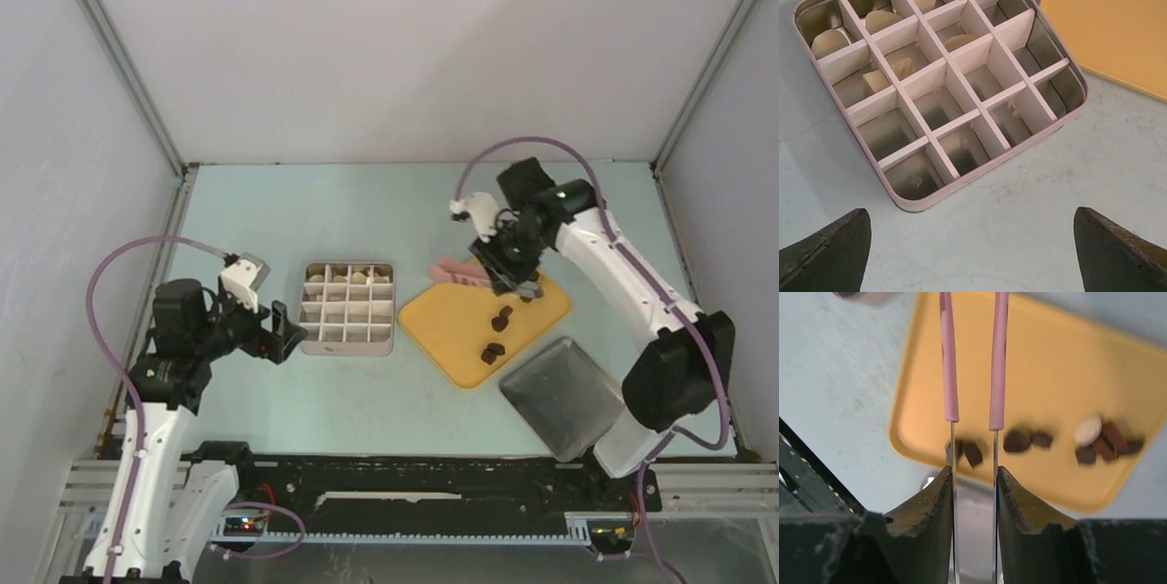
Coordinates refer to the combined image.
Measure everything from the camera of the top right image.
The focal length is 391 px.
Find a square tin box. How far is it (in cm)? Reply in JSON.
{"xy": [998, 160], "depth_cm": 29.9}
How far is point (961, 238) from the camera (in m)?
0.33
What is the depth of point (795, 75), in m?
0.34
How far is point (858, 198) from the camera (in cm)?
32.7
